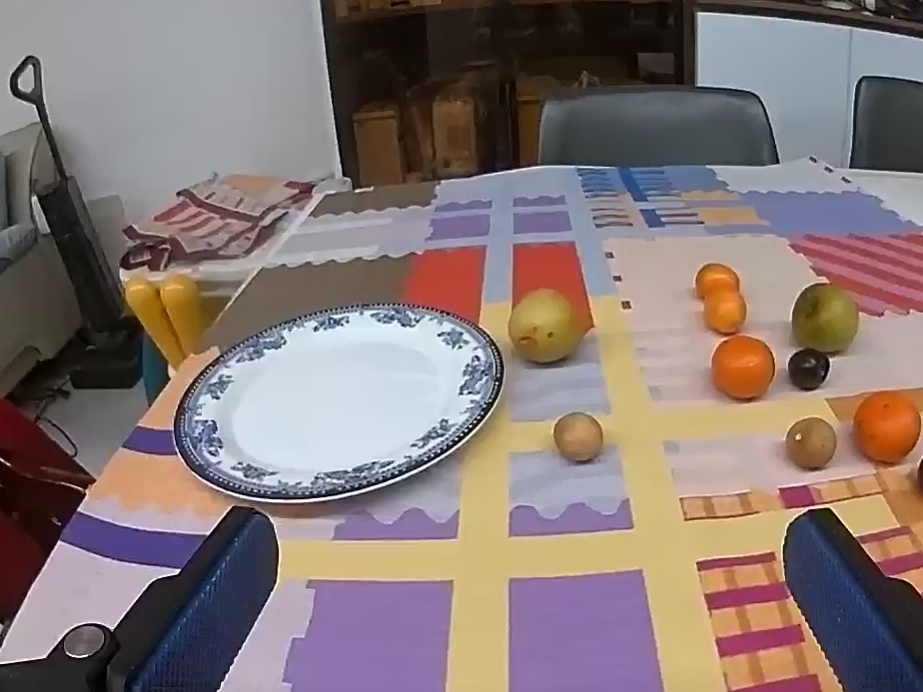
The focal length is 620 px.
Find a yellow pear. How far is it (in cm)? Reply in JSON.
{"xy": [545, 327], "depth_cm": 38.5}
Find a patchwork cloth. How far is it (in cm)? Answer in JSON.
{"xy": [568, 659], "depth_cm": 22.3}
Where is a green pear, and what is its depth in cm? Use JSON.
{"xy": [825, 317], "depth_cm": 37.7}
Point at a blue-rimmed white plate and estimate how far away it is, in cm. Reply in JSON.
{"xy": [339, 399], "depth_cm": 37.9}
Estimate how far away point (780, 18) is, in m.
1.13
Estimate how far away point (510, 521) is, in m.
0.29
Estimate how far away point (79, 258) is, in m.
1.55
